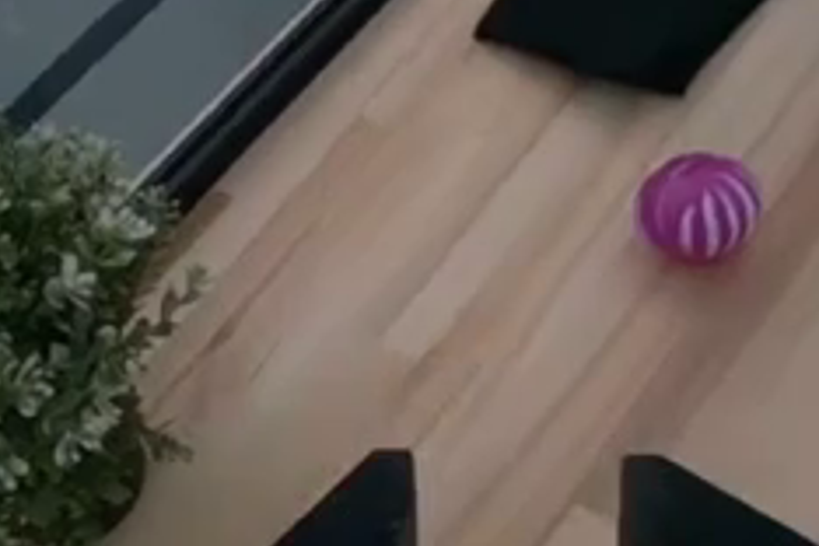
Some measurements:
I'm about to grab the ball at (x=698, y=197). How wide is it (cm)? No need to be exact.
5

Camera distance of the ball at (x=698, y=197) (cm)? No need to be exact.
49

